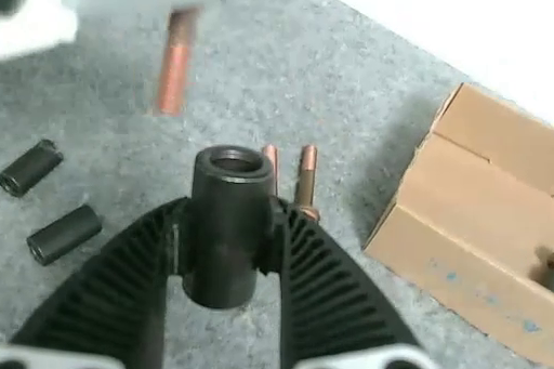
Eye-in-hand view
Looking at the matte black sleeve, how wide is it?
0.8 inches.
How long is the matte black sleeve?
1.6 inches.
